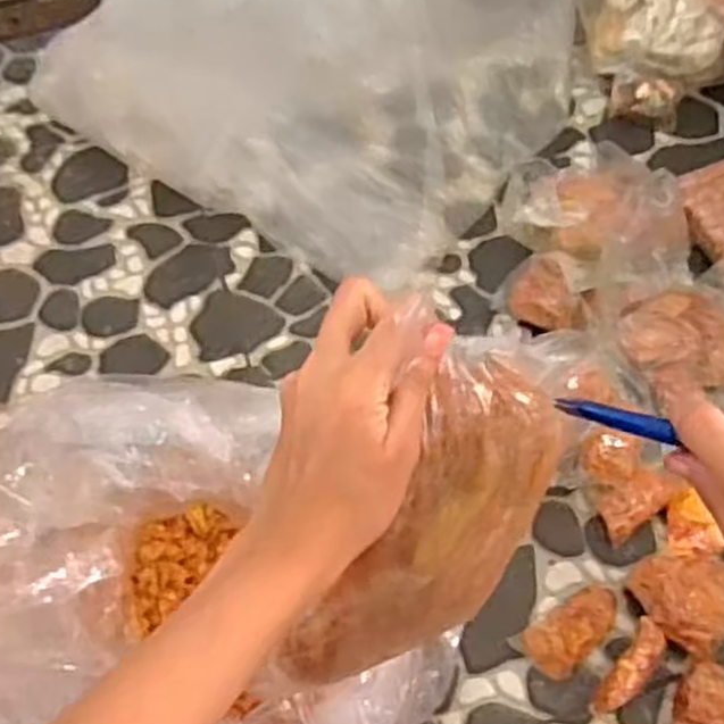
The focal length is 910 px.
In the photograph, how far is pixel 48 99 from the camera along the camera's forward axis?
3.532ft

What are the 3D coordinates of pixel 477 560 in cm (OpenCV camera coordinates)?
(6.4, 10.9, 49.0)

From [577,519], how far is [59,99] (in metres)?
0.735

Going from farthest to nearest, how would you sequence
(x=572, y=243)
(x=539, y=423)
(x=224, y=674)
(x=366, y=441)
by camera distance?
(x=572, y=243), (x=539, y=423), (x=366, y=441), (x=224, y=674)

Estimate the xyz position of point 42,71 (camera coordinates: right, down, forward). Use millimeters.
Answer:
(-363, -327, 1077)

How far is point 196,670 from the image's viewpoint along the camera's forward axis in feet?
1.042

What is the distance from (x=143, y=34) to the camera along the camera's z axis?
1.067 meters

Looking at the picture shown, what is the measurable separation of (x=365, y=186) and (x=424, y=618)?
578mm

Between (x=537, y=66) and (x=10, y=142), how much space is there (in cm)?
60.4

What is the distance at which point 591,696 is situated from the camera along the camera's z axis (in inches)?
28.12

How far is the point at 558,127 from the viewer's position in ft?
3.422

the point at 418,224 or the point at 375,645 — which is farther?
the point at 418,224

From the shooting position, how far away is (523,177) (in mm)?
865

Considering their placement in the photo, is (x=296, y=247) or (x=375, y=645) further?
(x=296, y=247)

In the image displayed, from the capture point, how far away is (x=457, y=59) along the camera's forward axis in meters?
1.052

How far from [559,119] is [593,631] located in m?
0.585

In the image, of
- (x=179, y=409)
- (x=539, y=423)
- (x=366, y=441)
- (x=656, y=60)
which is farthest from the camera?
(x=656, y=60)

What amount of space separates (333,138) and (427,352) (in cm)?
68.0

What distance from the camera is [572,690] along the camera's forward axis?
720mm

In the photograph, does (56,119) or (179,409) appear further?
(56,119)

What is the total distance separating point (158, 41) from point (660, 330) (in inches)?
25.00

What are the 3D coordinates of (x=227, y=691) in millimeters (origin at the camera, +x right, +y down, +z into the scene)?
(-49, 121, 323)

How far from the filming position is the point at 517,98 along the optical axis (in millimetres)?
1038
